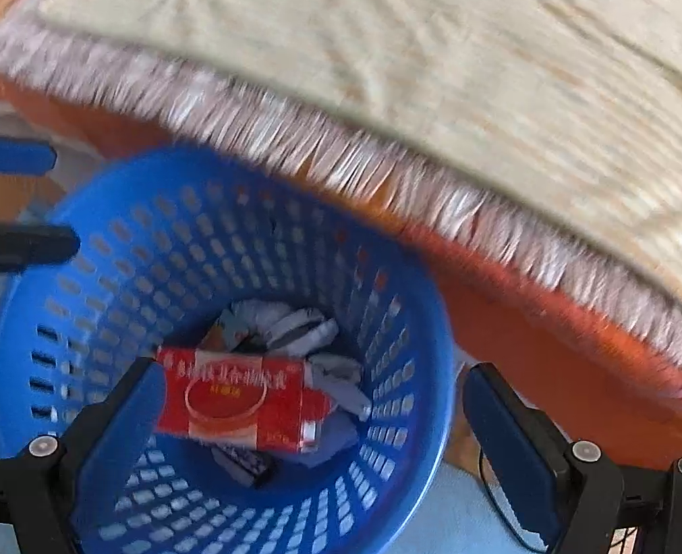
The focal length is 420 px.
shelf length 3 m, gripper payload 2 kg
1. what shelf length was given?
3 m
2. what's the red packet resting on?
crumpled litter in a basket
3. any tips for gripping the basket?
Pinch it by the rim and lift it upright so the contents don't spill.
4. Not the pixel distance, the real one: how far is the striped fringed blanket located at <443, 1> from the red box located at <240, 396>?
0.323 m.
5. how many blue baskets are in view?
There is one blue basket.
